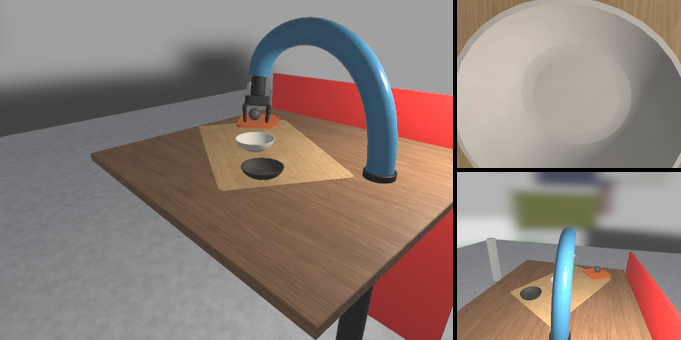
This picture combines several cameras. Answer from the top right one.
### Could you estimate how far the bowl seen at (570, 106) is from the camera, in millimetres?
The bowl seen at (570, 106) sits about 211mm away.

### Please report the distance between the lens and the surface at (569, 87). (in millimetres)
Looks like 206mm.

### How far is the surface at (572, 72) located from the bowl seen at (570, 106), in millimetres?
Roughly 25mm in a straight line.

